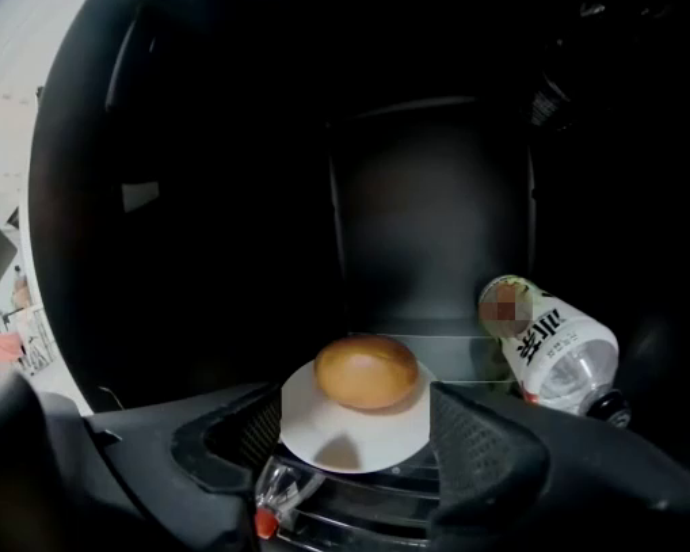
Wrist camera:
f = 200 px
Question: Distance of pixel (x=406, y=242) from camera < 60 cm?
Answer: Yes

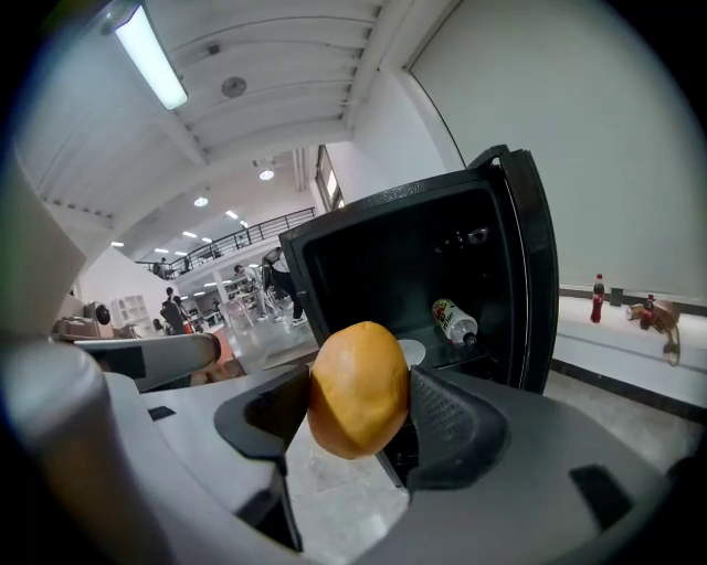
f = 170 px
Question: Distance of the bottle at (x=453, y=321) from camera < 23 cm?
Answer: No

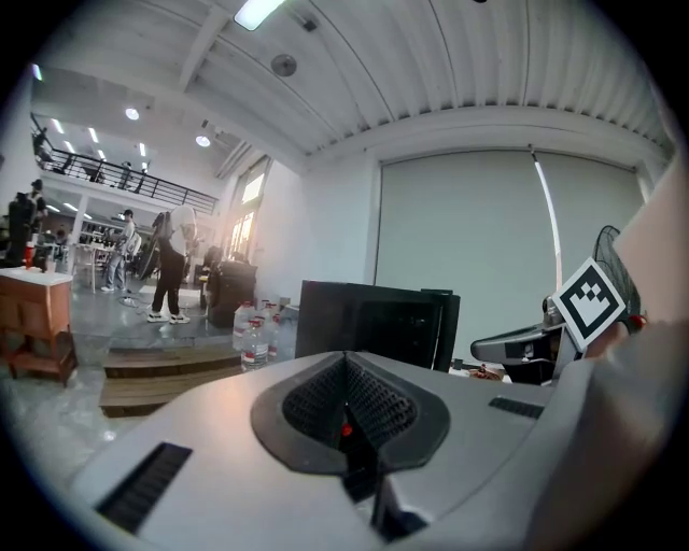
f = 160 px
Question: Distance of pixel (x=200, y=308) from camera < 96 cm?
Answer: No

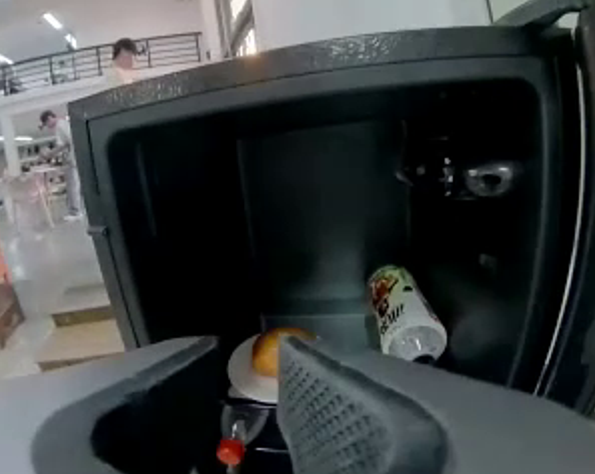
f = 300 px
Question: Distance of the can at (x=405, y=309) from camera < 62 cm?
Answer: Yes

